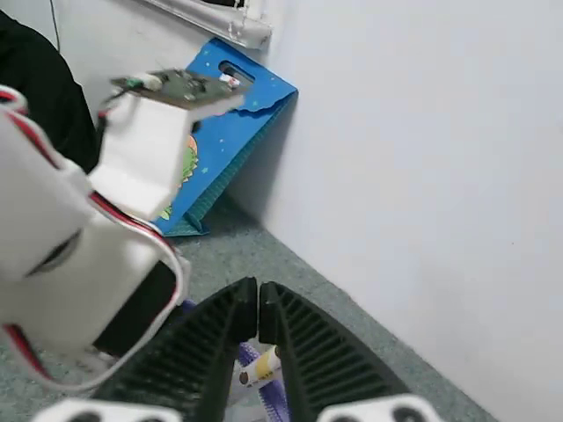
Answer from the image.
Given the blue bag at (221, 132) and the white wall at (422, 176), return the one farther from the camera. The blue bag.
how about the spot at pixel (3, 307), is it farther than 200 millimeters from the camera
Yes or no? No.
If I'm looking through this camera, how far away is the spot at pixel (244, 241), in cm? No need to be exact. 58 centimeters.
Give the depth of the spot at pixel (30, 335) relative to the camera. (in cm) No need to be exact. 11 centimeters.
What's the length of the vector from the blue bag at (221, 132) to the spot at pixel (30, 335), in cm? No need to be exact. 48 centimeters.
